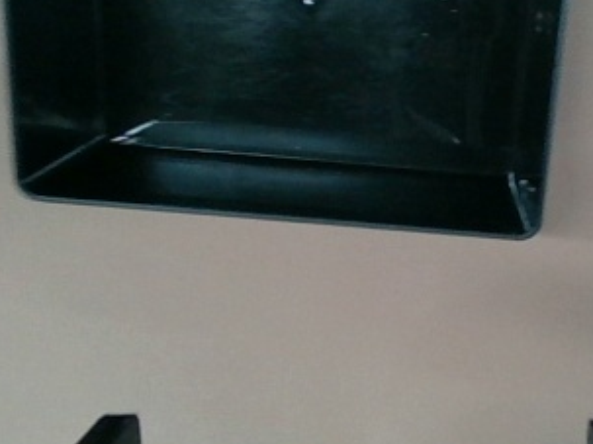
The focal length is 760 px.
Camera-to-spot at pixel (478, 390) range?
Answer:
23.3 inches from the camera.
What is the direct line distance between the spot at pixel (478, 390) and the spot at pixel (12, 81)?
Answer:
15.6 inches
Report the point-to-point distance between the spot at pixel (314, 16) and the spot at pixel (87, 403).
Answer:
roughly 14.6 inches
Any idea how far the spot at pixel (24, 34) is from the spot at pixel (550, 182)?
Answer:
I get 14.2 inches.
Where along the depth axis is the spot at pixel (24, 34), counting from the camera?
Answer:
The spot at pixel (24, 34) sits about 19.2 inches away.
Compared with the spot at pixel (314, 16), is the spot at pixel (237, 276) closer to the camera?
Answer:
No.
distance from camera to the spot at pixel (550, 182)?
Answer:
The spot at pixel (550, 182) sits about 20.6 inches away.
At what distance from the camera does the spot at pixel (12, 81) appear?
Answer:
I'd say 18.9 inches.
